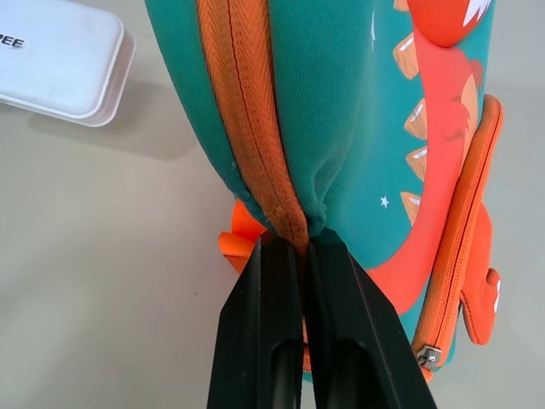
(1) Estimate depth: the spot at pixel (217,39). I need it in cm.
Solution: 6.3
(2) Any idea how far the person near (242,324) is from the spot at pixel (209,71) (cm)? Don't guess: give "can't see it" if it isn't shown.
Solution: can't see it
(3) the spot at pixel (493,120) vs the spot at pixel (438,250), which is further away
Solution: spot at pixel (493,120)
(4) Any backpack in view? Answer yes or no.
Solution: Yes.
